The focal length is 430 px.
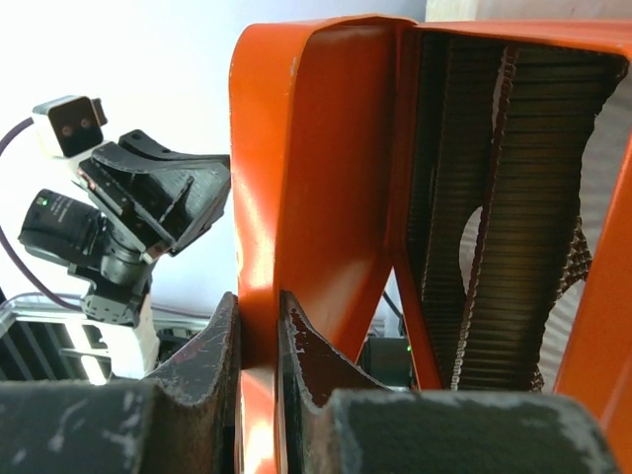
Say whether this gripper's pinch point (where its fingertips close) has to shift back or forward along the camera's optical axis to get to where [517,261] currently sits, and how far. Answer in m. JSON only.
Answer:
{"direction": "forward", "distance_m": 0.051}

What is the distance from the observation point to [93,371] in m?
3.153

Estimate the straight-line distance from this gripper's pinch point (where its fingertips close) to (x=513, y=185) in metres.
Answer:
0.113

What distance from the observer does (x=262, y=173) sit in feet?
0.351

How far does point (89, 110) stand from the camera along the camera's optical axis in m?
0.338

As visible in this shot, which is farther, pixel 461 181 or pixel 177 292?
pixel 177 292

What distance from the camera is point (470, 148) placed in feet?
0.919

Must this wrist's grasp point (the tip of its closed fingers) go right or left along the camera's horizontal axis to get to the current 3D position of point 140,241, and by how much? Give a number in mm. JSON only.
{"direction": "left", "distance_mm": 119}

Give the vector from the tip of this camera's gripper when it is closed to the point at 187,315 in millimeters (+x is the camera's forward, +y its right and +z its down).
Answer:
(782, -270, 154)

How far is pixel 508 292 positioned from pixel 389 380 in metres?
0.367

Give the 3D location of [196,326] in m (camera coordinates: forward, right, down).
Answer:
(0.894, -0.258, 0.191)

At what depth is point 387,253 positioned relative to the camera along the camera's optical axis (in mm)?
398

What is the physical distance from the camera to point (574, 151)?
0.570ft

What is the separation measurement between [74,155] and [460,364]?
12.62 inches

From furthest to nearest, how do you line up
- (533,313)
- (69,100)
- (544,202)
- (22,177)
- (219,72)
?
(22,177)
(219,72)
(69,100)
(533,313)
(544,202)

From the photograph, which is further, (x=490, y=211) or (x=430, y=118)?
(x=430, y=118)

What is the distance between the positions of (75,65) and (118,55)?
81mm

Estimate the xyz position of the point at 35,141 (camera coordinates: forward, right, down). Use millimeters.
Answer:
(750, -526, -179)

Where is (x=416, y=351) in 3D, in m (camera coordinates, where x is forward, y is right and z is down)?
(0.292, 0.066, 0.076)

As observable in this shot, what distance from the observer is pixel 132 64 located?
0.664 m

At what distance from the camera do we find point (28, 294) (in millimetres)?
974

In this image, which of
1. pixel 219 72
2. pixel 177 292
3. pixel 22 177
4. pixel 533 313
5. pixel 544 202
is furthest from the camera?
pixel 177 292

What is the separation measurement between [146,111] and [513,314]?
675 millimetres

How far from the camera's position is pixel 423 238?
39.8 cm

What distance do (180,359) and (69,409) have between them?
0.055 metres

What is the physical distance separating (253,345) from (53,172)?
86.9 cm
